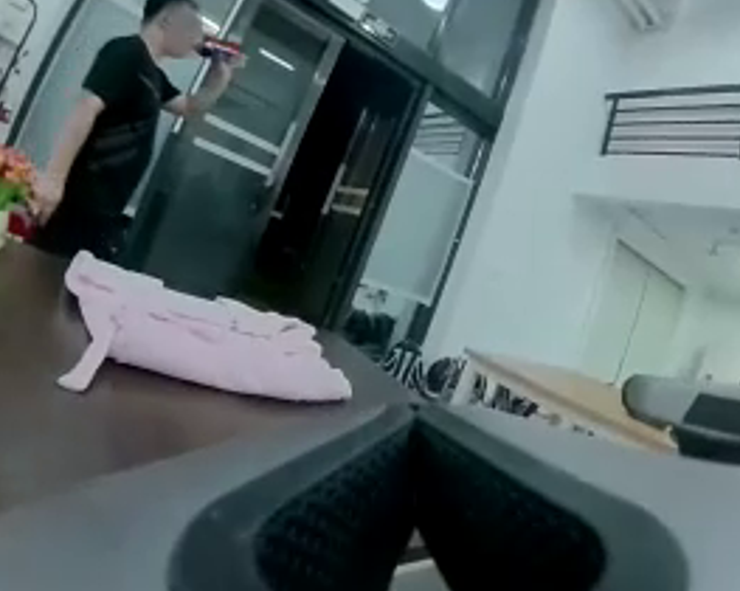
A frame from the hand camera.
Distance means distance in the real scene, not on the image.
* **line length point column 541, row 15 to point column 412, row 156:** 2.20 m
* **closer to camera (point column 327, row 294 vs point column 68, row 49):** point column 68, row 49
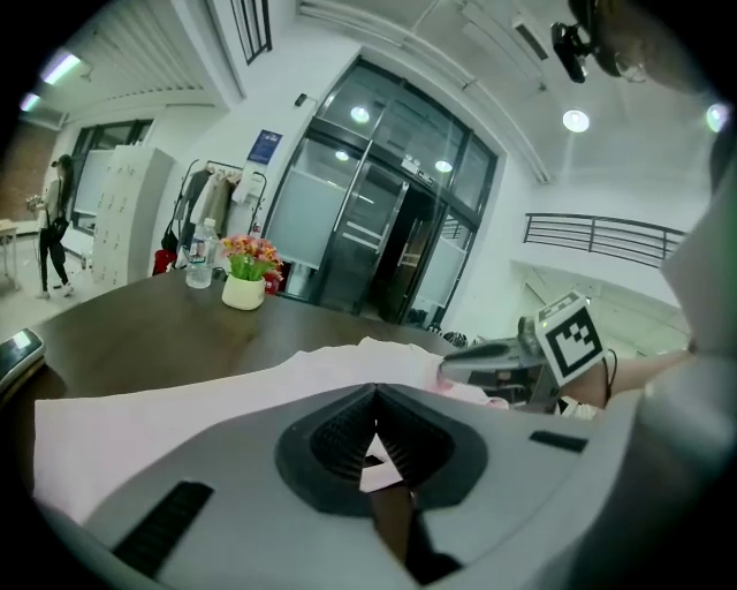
* **line length point column 511, row 284 to point column 271, row 334:** 4.88 m
* **closer to camera (point column 493, row 314 vs point column 302, row 226):** point column 302, row 226
